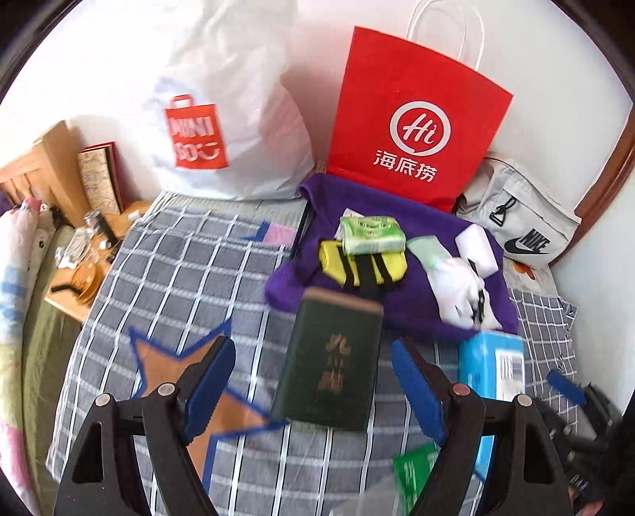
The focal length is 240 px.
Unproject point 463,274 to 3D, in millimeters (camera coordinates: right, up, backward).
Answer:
(194, 2, -274)

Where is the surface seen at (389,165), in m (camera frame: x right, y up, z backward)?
(0.112, 0.164, -0.324)

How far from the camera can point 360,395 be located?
7.01 inches

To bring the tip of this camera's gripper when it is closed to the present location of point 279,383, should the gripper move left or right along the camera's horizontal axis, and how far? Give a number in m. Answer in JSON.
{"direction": "left", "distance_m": 0.028}

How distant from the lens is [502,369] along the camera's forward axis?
205 millimetres

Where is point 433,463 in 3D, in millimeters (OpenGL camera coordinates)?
(133, -209, -187)

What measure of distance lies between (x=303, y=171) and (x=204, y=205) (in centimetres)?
15.8

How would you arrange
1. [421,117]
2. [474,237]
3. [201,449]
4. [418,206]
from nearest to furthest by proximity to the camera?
[201,449] → [421,117] → [474,237] → [418,206]

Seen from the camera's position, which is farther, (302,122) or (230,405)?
(302,122)

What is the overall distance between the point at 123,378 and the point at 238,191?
0.283 meters

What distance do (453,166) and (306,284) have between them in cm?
27.9

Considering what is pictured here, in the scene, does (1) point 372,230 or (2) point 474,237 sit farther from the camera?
(2) point 474,237

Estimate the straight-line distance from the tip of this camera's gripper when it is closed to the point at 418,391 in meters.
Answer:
0.065

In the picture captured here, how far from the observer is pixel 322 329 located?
0.673 ft

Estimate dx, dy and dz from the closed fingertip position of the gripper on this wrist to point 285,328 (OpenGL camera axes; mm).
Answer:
(-31, -22, -133)

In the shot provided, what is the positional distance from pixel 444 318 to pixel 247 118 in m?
0.318

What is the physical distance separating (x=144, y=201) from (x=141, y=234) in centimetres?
39.9

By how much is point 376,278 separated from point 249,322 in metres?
0.154

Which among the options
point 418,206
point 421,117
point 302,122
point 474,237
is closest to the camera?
point 421,117

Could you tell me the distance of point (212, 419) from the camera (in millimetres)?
198

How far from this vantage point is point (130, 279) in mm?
255

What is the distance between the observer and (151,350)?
21.8 cm

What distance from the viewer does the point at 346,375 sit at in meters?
0.185

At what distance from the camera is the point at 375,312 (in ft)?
0.724

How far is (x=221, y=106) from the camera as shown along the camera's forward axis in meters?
0.193

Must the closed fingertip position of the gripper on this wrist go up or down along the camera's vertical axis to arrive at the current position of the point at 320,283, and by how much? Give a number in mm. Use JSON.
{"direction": "up", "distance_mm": 26}

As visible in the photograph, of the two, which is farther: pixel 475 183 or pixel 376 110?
pixel 475 183
